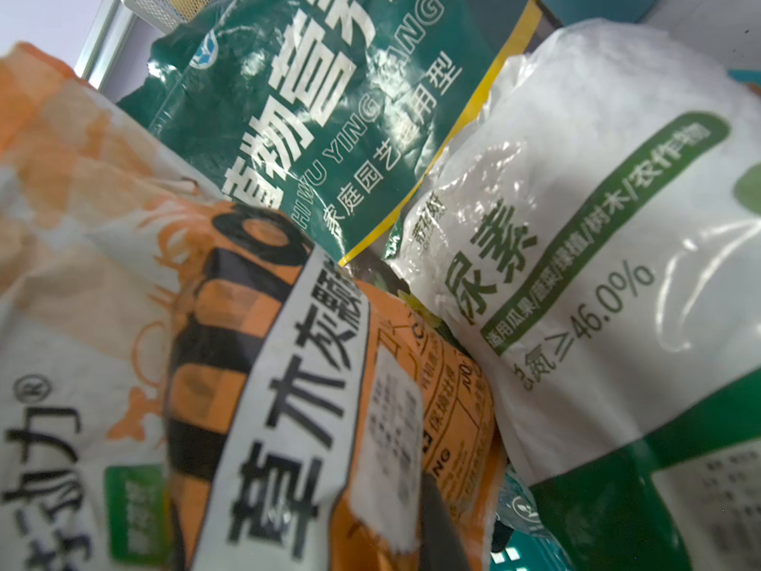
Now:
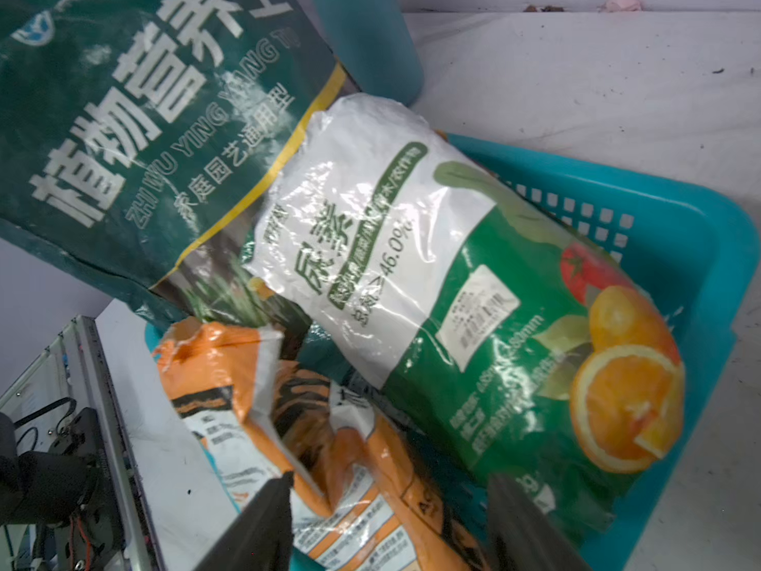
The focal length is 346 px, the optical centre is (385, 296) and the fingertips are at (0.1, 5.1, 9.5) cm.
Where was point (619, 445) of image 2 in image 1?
out of view
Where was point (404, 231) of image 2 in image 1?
[631, 282]
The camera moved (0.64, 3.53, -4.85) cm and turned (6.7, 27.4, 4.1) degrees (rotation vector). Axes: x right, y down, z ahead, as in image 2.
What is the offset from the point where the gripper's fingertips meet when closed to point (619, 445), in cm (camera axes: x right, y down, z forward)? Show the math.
In image 1: out of view, so can't triangulate
Depth ≈ 11.5 cm
Right of the camera ≈ 7.8 cm
Down from the camera ≈ 4.6 cm
From the fingertips = (right, down, depth) - fingertips = (7.8, 4.6, 11.5) - (0.1, 5.1, 9.5) = (7.7, -0.5, 2.0) cm
Between the fingers? no
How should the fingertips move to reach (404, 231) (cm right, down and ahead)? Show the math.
In image 1: (631, 282)
Lens distortion: small
Without the rotation = (631, 282) rotated by (-6.7, -27.4, -4.1) degrees = (434, 313)
Disparity in y = 313 - 231 = 82 px
Pixels from centre = 313 - 296 = 17 px
Depth = (focal length × move down - pixels from centre × move ahead) / disparity = (346 × 3.53 - 17 × (-4.85)) / 82 = (1221.38 - (-82.45)) / 82 = 1303.83 / 82 = 15.9 cm
Right of the camera ≈ 0.9 cm
Down from the camera ≈ -2.8 cm
From the fingertips = (right, down, depth) - fingertips = (0.9, -2.8, 15.9) - (0.1, 5.1, 9.5) = (0.8, -7.9, 6.4) cm
Between the fingers? no
